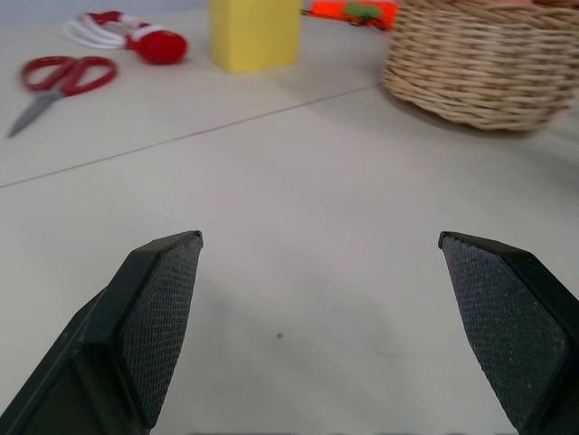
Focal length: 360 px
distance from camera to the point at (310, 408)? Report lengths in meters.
Around 0.133 meters
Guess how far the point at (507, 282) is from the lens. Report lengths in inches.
Around 2.8 inches
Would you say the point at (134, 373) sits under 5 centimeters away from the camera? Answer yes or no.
No
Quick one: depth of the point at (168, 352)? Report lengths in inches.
Around 3.0 inches
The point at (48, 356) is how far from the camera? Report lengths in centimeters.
Around 5.7 centimeters
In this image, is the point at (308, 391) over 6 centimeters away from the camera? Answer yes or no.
Yes
